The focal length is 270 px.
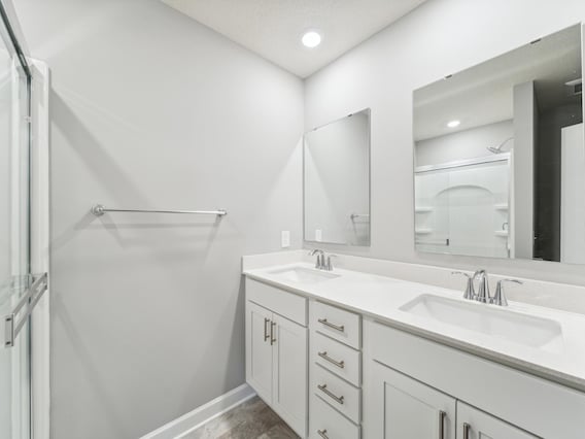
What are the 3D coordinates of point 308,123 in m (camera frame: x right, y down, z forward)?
(0.14, -0.82, 2.26)

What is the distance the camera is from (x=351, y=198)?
1.92 m

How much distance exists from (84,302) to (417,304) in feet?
5.26

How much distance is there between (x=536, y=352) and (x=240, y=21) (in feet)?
6.90

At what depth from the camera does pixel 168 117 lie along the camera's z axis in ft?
5.09

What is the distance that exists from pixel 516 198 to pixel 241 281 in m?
1.63

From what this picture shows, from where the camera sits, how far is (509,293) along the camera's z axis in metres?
1.19

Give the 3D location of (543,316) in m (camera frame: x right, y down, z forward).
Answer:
(0.95, 0.37, 1.00)

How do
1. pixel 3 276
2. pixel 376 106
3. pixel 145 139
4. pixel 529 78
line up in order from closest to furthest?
pixel 3 276 → pixel 529 78 → pixel 145 139 → pixel 376 106

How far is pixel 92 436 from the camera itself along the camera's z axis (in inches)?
51.2

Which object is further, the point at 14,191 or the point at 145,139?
the point at 145,139

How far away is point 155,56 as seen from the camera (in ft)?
4.96

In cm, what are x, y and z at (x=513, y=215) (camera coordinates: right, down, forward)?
(103, -2, 122)

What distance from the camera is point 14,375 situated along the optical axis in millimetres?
1001

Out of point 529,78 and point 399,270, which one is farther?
point 399,270

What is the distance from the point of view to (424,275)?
1485mm

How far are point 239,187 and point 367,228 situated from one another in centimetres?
93

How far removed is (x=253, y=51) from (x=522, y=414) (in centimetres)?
233

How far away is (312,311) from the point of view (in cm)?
136

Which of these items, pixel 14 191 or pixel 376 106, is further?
pixel 376 106

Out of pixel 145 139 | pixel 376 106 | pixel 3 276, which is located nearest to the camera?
pixel 3 276

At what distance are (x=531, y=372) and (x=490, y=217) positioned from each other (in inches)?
30.8

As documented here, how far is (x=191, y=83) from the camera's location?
5.40ft
